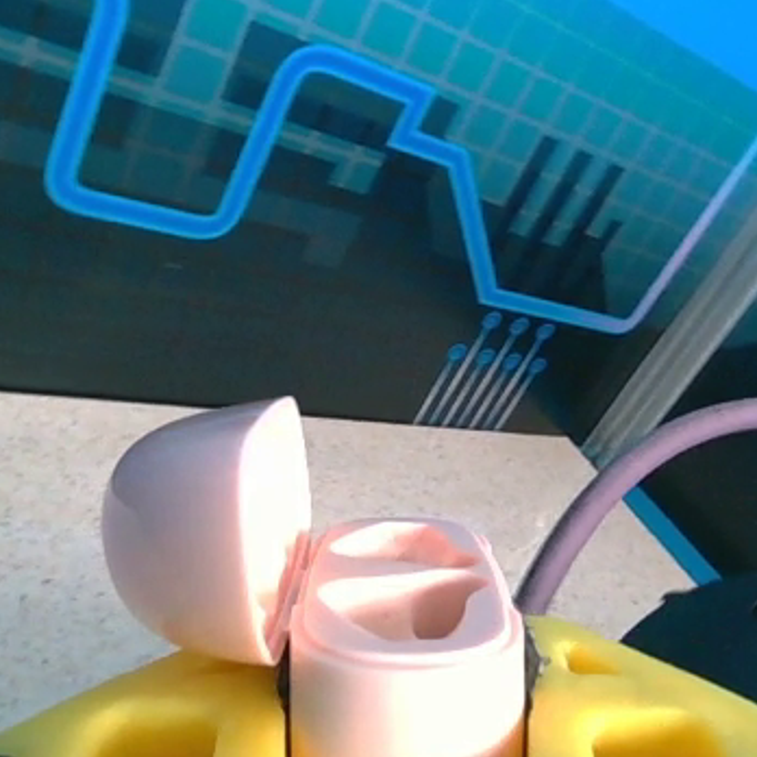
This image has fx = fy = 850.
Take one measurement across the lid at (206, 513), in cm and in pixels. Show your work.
Actual size ~ 2.1 cm
Edge pixels: (206, 412), (206, 653)
Apparent size = 653 - 412 = 241 px
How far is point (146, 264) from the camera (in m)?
0.579
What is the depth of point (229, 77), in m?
0.527
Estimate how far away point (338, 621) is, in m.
0.068
